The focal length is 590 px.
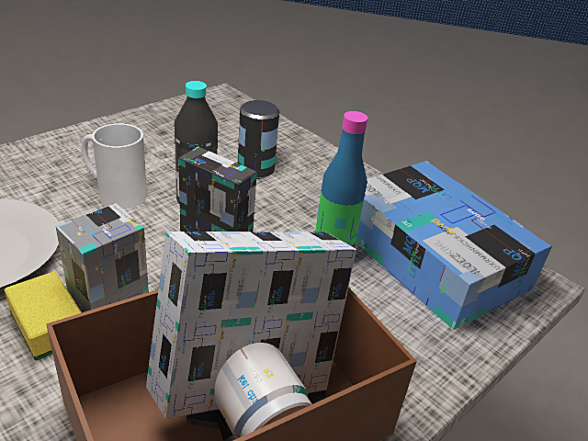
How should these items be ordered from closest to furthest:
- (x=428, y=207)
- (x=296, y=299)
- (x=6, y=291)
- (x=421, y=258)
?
(x=296, y=299) < (x=6, y=291) < (x=421, y=258) < (x=428, y=207)

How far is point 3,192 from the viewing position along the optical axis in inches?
36.74

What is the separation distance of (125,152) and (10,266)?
0.22 m

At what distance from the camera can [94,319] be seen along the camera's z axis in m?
0.59

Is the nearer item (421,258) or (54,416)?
(54,416)

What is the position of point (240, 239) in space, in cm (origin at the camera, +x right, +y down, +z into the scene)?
(-5.3, 1.8, 58.1)

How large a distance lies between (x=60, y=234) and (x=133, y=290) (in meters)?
0.11

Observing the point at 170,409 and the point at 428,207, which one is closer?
the point at 170,409

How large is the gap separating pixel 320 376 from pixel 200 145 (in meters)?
0.40

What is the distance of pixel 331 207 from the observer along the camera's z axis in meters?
0.80

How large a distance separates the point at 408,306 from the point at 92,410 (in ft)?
1.38

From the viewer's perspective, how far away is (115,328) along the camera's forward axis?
2.019 ft

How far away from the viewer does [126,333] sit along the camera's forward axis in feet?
2.06

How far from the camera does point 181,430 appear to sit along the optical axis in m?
0.62

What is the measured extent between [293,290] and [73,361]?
24.0cm

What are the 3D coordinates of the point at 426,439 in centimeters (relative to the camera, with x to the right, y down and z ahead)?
(14.5, 23.9, 64.5)

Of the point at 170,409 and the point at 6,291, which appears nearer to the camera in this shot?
the point at 170,409

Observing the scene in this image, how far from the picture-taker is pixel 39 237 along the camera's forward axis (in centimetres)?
83.9

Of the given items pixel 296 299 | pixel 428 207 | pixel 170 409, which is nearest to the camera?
pixel 170 409

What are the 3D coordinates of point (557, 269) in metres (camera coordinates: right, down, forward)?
(0.843, 0.157, 1.896)

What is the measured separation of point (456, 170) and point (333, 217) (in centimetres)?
166.2

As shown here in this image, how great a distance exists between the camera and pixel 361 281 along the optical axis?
84.3 centimetres

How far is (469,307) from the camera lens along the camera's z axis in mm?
771
